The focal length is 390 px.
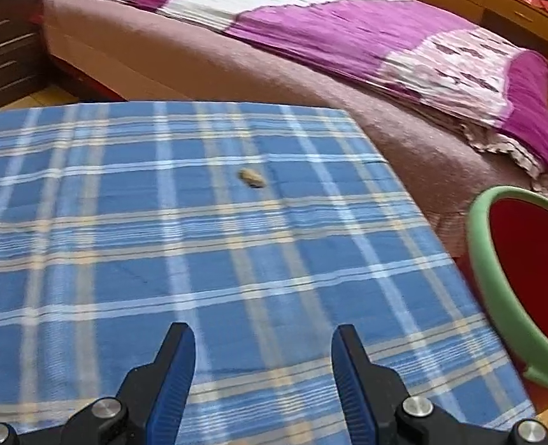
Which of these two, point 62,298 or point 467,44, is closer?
point 62,298

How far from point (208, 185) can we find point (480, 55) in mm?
1265

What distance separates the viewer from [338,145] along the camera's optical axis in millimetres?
436

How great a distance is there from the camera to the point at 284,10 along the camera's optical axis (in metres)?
1.015

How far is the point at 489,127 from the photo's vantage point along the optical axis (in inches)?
27.01

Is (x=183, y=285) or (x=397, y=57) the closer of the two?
(x=183, y=285)

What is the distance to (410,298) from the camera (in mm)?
290

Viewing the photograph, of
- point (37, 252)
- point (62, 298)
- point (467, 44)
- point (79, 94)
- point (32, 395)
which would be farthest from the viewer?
point (79, 94)

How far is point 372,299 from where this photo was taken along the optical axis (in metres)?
0.284

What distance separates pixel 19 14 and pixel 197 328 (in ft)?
5.484

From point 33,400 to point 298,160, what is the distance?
1.053ft

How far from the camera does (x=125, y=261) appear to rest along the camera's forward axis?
267mm

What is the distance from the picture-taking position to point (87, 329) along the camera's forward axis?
8.75 inches

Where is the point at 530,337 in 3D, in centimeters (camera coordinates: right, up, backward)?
(20.4, -9.0, -25.3)

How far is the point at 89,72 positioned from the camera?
1.259 m

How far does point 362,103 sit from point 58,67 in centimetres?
138.6

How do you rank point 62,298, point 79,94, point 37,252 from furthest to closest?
point 79,94, point 37,252, point 62,298

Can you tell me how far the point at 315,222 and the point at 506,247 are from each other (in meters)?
0.279

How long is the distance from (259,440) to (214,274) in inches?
4.79

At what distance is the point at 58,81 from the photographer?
4.881 ft

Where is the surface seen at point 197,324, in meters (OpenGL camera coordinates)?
(-0.049, -0.065, -0.243)

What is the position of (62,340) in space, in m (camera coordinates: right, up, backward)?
(-0.133, -0.073, -0.212)

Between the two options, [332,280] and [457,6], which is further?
[457,6]
